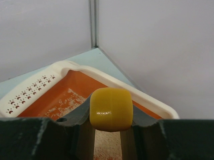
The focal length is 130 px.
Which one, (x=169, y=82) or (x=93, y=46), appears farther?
(x=93, y=46)

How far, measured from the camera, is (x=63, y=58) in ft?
1.975

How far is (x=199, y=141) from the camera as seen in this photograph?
0.031 meters

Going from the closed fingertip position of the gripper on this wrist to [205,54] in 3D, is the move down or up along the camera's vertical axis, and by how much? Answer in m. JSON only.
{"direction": "up", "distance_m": 0.068}

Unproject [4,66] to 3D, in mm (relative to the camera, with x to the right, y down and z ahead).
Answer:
(-391, -54, 484)

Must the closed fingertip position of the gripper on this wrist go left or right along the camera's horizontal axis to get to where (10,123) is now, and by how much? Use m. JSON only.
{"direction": "left", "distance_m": 0.025}

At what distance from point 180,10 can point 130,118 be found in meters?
0.280

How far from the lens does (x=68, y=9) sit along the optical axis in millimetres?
472

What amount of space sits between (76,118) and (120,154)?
314mm

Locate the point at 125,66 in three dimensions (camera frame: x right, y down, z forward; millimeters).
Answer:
(67, -57, 512)

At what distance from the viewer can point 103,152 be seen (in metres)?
0.339

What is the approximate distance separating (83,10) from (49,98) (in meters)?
0.355

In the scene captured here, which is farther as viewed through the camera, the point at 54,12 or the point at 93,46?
the point at 93,46

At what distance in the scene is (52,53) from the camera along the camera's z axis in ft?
1.833

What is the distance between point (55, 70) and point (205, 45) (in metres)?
0.358

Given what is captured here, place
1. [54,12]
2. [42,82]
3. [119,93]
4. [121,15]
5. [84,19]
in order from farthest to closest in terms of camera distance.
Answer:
[84,19]
[54,12]
[121,15]
[42,82]
[119,93]

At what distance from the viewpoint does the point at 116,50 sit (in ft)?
1.718

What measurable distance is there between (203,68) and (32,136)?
1.054ft

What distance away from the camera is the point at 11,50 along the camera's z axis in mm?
460

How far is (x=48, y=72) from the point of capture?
0.368m

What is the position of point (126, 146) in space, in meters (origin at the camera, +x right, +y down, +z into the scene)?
(0.011, 0.039, 0.077)

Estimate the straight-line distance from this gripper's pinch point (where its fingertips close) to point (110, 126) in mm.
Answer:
77

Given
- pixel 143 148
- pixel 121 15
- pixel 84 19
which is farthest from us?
pixel 84 19

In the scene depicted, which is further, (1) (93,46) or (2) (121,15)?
(1) (93,46)

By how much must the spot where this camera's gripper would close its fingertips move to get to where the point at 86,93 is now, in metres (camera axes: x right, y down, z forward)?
(-0.069, 0.023, 0.276)

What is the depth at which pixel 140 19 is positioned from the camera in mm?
356

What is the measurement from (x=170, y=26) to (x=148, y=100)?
0.174 metres
